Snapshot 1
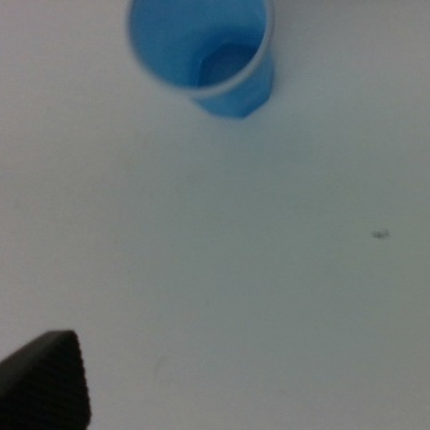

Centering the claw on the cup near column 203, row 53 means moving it 2 inches to the left and 2 inches up.
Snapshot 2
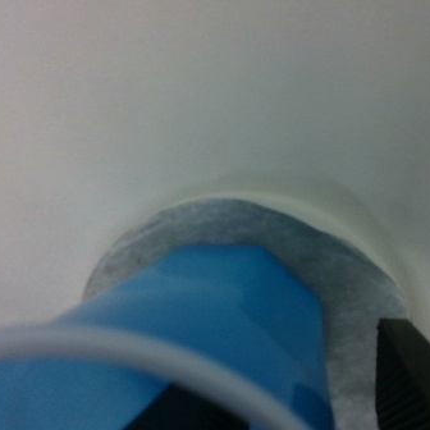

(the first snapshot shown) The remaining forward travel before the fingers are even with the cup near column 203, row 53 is 10 inches.
